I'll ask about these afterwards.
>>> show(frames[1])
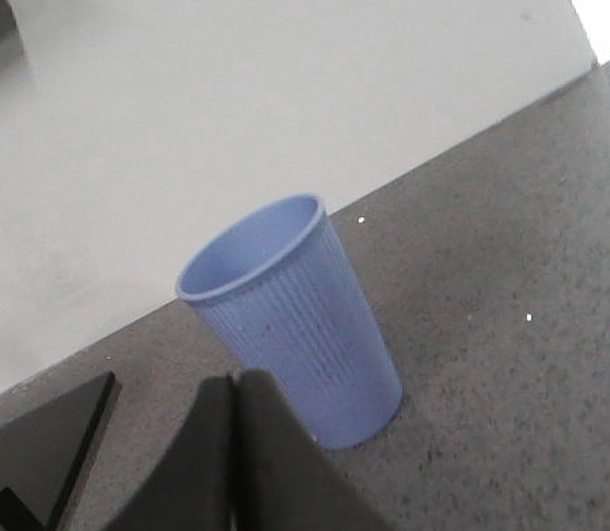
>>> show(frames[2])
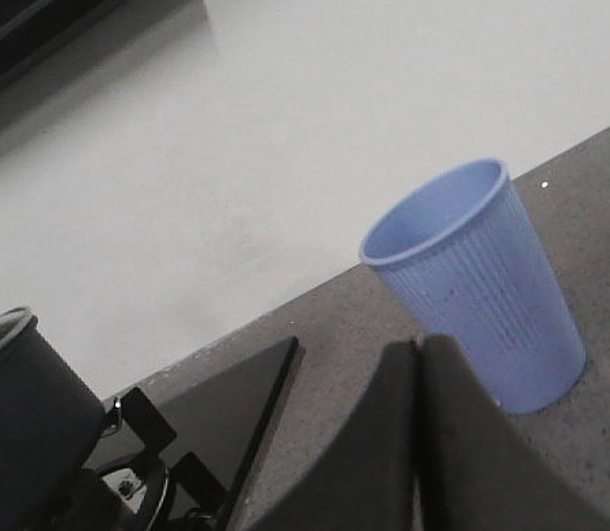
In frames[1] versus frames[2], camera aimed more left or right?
right
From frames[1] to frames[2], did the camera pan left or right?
left
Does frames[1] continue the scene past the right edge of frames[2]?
yes
